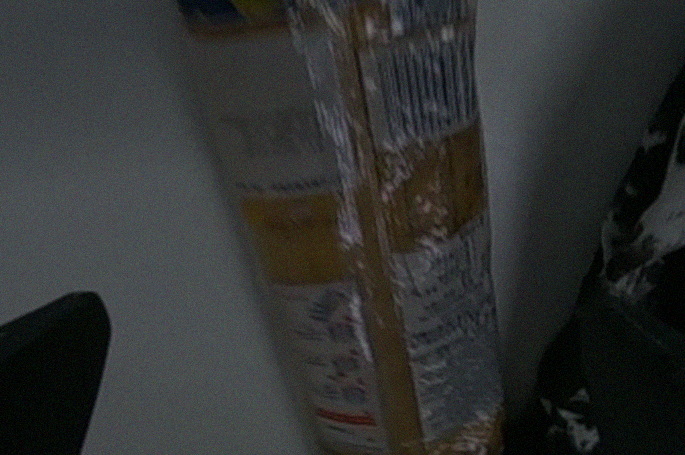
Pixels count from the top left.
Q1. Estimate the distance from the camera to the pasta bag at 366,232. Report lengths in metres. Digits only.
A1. 0.241

